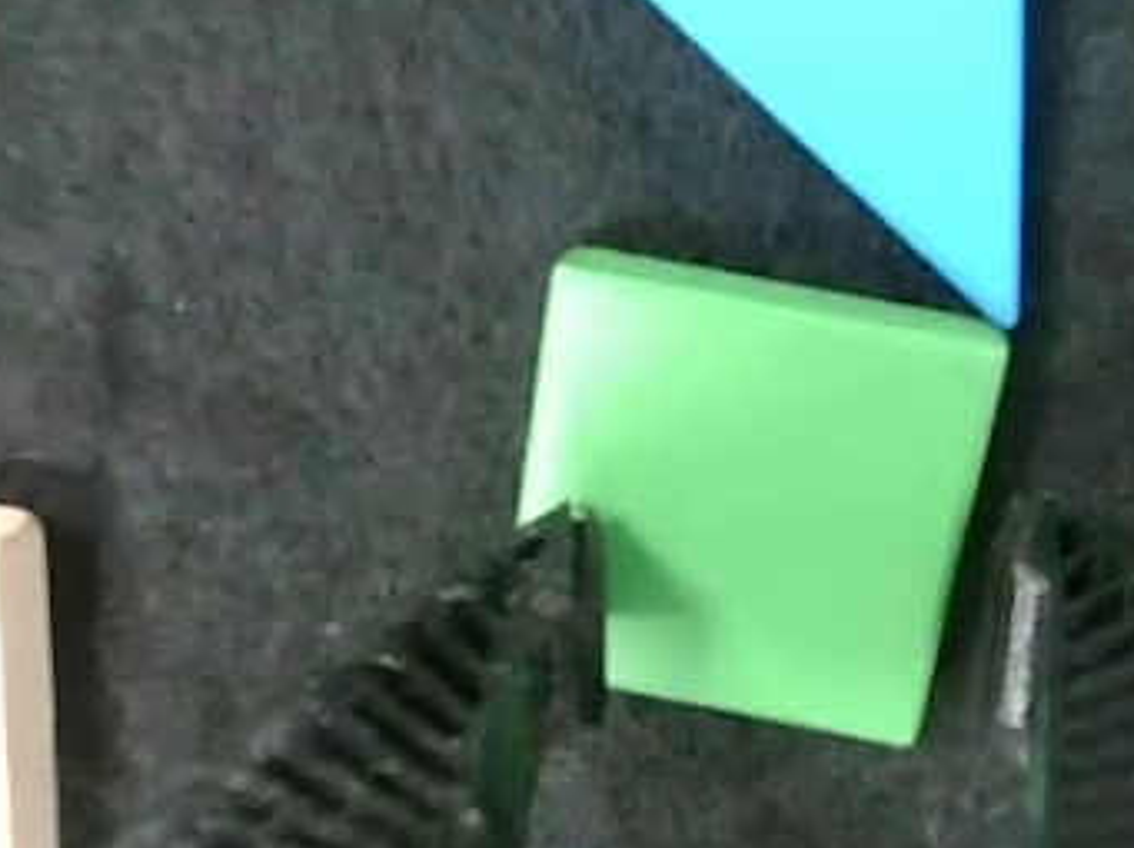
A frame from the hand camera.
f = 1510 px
Measured side to side, is the green square larger than 2 cm? True or false?
True
